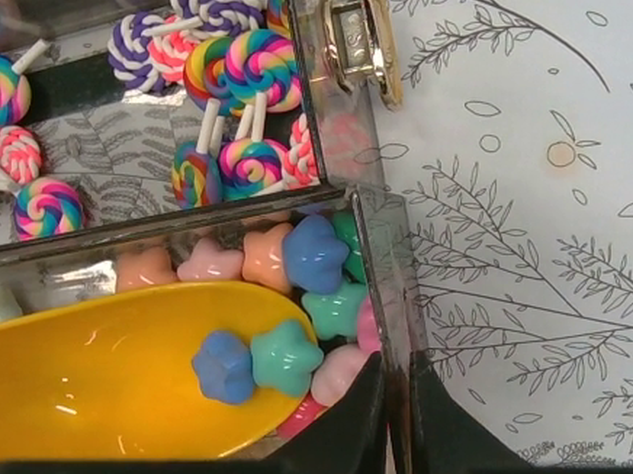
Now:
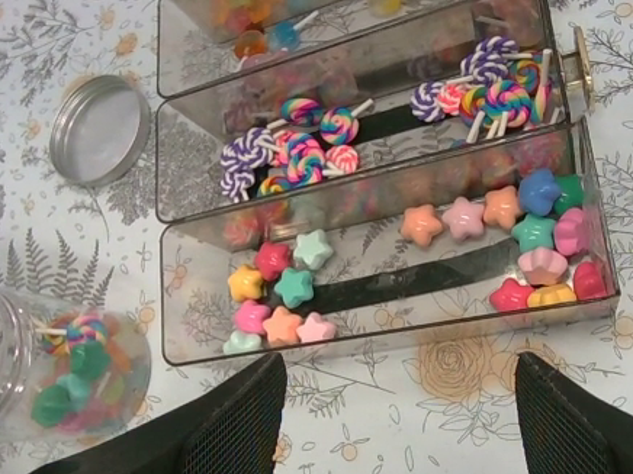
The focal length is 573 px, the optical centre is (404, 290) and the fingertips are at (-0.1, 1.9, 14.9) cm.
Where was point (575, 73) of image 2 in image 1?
[360, 46]
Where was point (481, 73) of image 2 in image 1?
[214, 12]
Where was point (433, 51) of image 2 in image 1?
out of view
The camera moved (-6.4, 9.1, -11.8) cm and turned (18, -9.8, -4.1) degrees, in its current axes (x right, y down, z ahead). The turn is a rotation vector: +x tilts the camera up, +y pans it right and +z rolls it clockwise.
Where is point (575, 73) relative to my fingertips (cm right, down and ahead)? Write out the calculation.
In image 1: (360, 46)
Lens distortion: small
Without the rotation = (360, 46) rotated by (-18, 9.8, 4.1) degrees = (469, 240)
Disparity in y = 240 - 73 = 167 px
Pixels from centre = 240 - 290 = -50 px
Depth = (focal length * move down - pixels from centre * move ahead) / disparity = (573 * 9.1 - (-50) * (-11.8)) / 167 = (5214.3 - 590) / 167 = 4624.3 / 167 = 27.7 cm
Right of the camera ≈ 8.4 cm
Down from the camera ≈ -10.6 cm
From the fingertips = (right, down, depth) - fingertips = (8.4, -10.6, 27.7) - (-0.1, 1.9, 14.9) = (8.5, -12.5, 12.8) cm
Would the fingertips close on that exact spot? no
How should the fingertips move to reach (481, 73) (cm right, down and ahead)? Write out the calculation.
In image 1: (214, 12)
Lens distortion: small
Without the rotation = (214, 12) rotated by (-18, 9.8, 4.1) degrees = (342, 209)
Disparity in x = 342 - 481 = -139 px
Pixels from centre = 342 - 404 = -62 px
Depth = (focal length * move right - pixels from centre * move ahead) / disparity = (573 * (-6.4) - (-62) * (-11.8)) / (-139) = (-3667.2 - 731.6) / (-139) = -4398.8 / (-139) = 31.6 cm
Right of the camera = (x - centre x) * depth / focal length = (481 - 404) * 31.6 / 573 = 4.2 cm
Down from the camera = (y - centre y) * depth / focal length = (73 - 290) * 31.6 / 573 = -12.0 cm
From the fingertips = (right, down, depth) - fingertips = (4.2, -12.0, 31.6) - (-0.1, 1.9, 14.9) = (4.3, -13.9, 16.7) cm
Would the fingertips close on that exact spot? no
